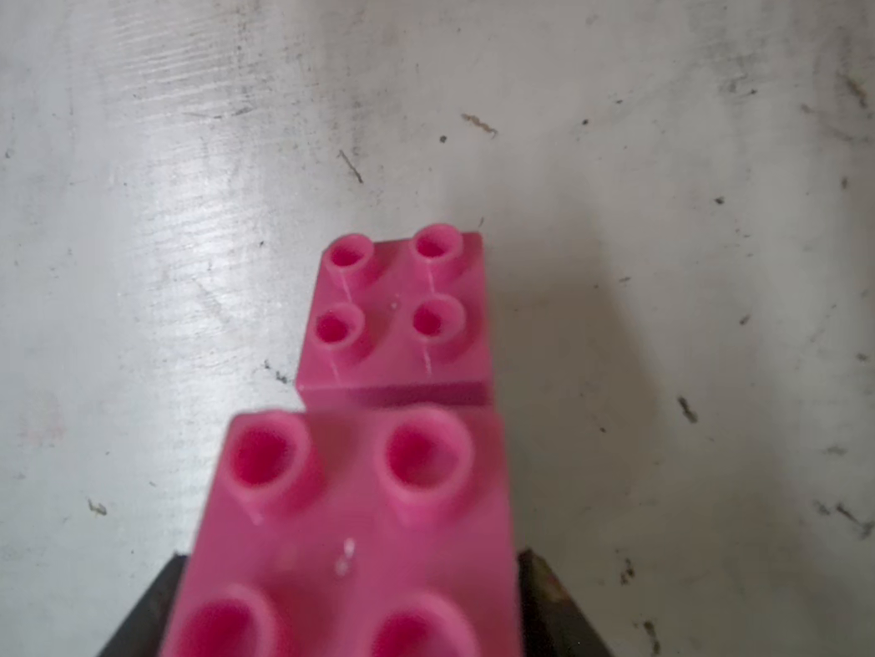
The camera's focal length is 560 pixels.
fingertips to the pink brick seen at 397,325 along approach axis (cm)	1.3
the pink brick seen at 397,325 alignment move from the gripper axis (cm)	0.5 to the right, 4.2 up
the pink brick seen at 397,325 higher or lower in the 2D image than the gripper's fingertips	higher
